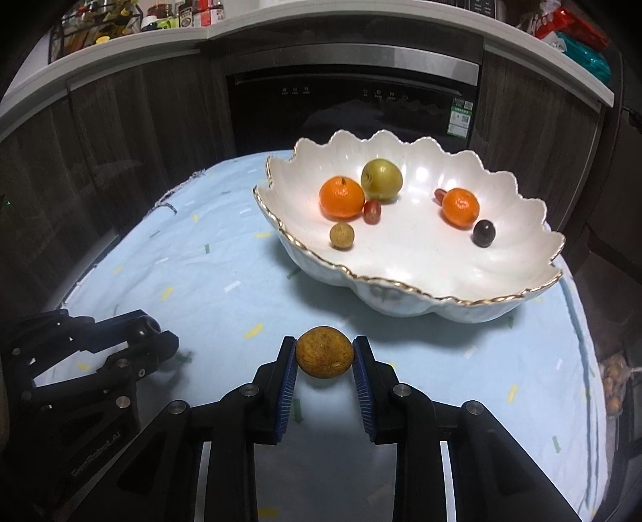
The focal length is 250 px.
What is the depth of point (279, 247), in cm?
22.9
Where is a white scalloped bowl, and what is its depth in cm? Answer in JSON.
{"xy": [411, 263], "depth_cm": 20.4}
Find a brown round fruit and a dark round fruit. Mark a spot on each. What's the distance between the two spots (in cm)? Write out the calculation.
Brown round fruit: pixel (324, 352), depth: about 10.5 cm
Dark round fruit: pixel (484, 229), depth: about 20.9 cm
Difference in the image plane: about 17.9 cm
Depth difference = 20.9 - 10.5 = 10.4 cm
Straight-line distance = sqrt(difference in the image plane^2 + depth difference^2) = sqrt(17.9^2 + 10.4^2) = 20.7 cm
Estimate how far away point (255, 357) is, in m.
0.154
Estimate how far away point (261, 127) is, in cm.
53.9
